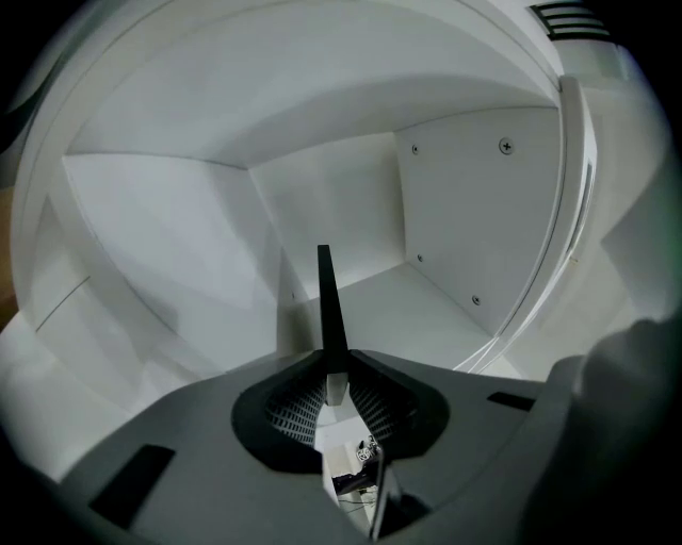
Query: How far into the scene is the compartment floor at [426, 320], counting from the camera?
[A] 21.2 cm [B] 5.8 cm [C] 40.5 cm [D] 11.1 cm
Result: A
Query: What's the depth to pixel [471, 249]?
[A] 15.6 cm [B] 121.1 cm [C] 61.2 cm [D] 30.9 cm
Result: A
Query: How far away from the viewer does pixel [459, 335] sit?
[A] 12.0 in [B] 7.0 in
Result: B
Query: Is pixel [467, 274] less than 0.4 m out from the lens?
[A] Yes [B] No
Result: A
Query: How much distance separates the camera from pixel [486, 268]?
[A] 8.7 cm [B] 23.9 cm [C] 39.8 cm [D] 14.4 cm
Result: D
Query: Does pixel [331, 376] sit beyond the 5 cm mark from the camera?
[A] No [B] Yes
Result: B
